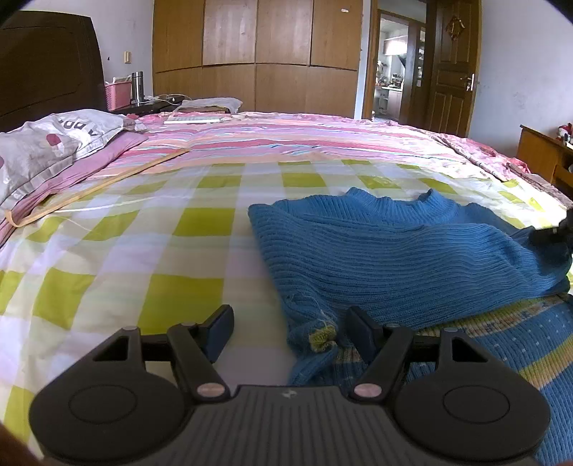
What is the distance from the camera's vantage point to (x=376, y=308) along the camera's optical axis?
0.502 feet

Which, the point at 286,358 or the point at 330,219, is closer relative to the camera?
the point at 286,358

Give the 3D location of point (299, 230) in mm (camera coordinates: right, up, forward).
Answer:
(9, 13, 199)

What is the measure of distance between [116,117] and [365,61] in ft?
8.018

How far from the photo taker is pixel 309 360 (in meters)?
0.129

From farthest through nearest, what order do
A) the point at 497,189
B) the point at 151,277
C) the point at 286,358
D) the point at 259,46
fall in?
1. the point at 259,46
2. the point at 497,189
3. the point at 151,277
4. the point at 286,358

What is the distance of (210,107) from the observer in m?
1.113

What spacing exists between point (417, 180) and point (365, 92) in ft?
8.313

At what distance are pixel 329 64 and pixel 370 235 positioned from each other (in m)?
2.134

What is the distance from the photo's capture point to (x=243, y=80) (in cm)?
177.3

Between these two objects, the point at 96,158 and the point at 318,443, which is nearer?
the point at 318,443

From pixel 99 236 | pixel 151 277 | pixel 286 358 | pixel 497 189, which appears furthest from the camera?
pixel 497 189

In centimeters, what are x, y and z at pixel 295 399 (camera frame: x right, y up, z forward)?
(0.2, -3.6, 5.6)

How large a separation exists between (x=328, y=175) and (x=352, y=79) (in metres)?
2.000

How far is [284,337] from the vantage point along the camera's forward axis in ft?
0.496

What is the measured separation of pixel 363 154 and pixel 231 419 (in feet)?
1.795

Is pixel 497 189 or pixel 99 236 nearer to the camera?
pixel 99 236

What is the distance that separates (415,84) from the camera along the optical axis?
2.994 meters

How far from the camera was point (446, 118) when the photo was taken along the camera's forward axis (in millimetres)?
2158

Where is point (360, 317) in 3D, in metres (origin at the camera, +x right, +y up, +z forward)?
(0.033, -0.032, 0.117)

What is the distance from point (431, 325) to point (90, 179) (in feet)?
1.885

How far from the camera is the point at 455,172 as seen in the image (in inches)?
20.24

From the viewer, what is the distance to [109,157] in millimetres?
488
